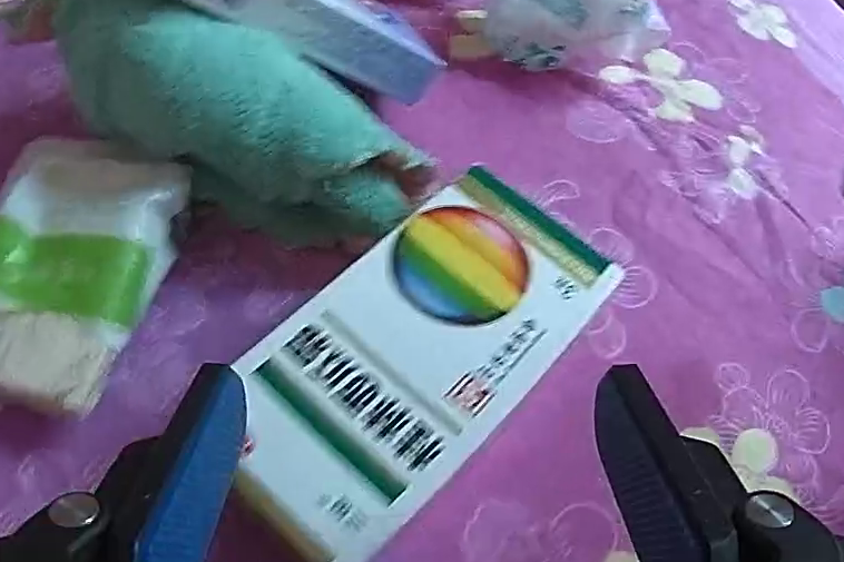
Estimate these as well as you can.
Question: If the crumpled wrapper and the green-banded tissue pack swapped places, which one would move leftward in the picture, the green-banded tissue pack or the crumpled wrapper?
Answer: The crumpled wrapper

Question: Measuring horizontal pixel position from the image's left edge, is the green-banded tissue pack farther from that edge than the crumpled wrapper?
Answer: No

Question: Comparing closeness to the camera, which of these claims is a mistake: the green-banded tissue pack is nearer or the crumpled wrapper is nearer?
Answer: The crumpled wrapper is nearer

Question: If this photo were flipped upside down, would the rainbow circle appear below the crumpled wrapper?
Answer: No

